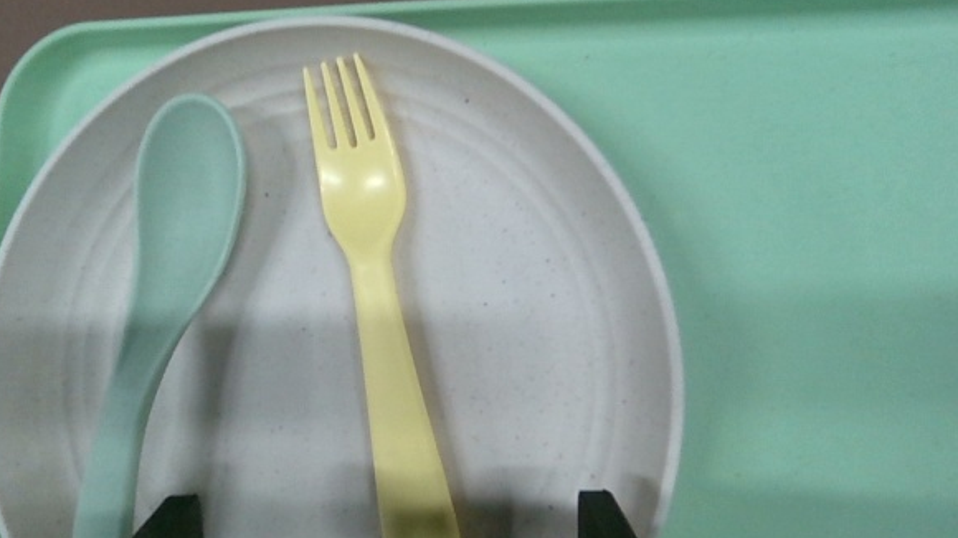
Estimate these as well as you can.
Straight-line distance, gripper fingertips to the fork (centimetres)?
4.0
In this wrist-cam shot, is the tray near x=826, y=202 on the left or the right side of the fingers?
right
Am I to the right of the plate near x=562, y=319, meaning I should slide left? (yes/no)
No
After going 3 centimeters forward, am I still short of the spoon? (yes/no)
No
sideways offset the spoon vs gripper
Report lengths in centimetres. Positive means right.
-6.3
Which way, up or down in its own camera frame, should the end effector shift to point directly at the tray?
up
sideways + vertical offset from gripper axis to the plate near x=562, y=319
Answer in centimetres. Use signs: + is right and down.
4.7, -4.4
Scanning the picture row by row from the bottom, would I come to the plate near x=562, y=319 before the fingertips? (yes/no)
No
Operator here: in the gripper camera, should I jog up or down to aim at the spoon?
up
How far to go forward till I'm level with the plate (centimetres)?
1.8
